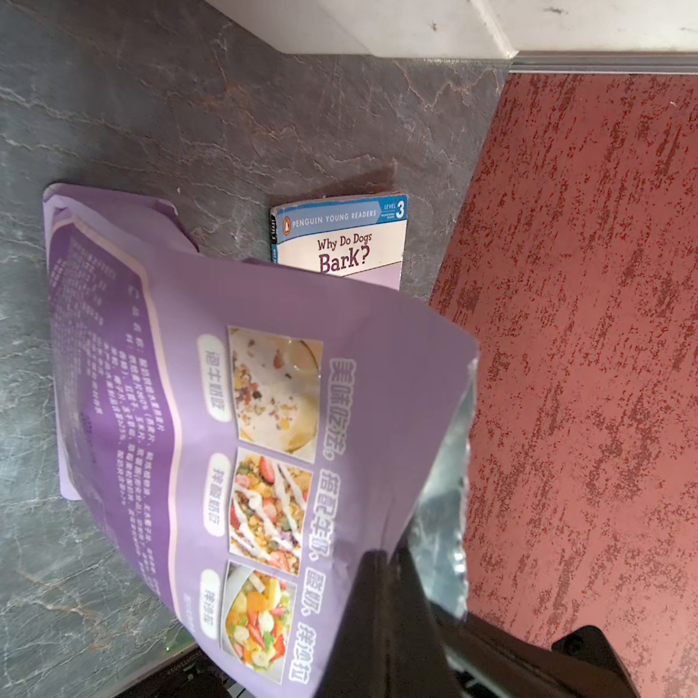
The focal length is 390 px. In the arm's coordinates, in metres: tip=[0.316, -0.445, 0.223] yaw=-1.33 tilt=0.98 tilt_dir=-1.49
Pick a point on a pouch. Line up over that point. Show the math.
Pouch: at (255, 392)
Going straight down, the gripper lands at: (244, 465)
Offset right in the image ≈ 0.009 m
Offset up in the image ≈ 0.023 m
Image right, in the arm's axes = (cos(yaw), sin(yaw)) = (cos(-1.33), sin(-1.33)) = (0.238, -0.971)
Image up, in the arm's axes = (-sin(yaw), cos(yaw)) = (0.971, 0.238)
Move = offset right * image right + offset up * image up = 0.009 * (0.238, -0.971) + 0.023 * (0.971, 0.238) = (0.024, -0.003) m
Goal = tip + move = (0.316, -0.445) + (0.024, -0.003) = (0.340, -0.448) m
Length of the move = sqrt(0.024^2 + (-0.003)^2) = 0.024 m
Already lined up (within 0.02 m)? 0.024 >= 0.02, so no
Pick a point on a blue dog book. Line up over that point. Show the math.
Blue dog book: at (346, 241)
Going straight down, the gripper lands at: (244, 465)
Offset right in the image ≈ 0.215 m
Offset up in the image ≈ -0.029 m (measured in the arm's xy plane; from this camera angle, the point appears above the landing spot)
Image right, in the arm's axes = (cos(yaw), sin(yaw)) = (cos(-1.33), sin(-1.33)) = (0.238, -0.971)
Image up, in the arm's axes = (-sin(yaw), cos(yaw)) = (0.971, 0.238)
Move = offset right * image right + offset up * image up = 0.215 * (0.238, -0.971) + (-0.029) * (0.971, 0.238) = (0.023, -0.216) m
Goal = tip + move = (0.316, -0.445) + (0.023, -0.216) = (0.339, -0.661) m
Length of the move = sqrt(0.023^2 + (-0.216)^2) = 0.217 m
Already lined up (within 0.02 m)? 0.217 >= 0.02, so no
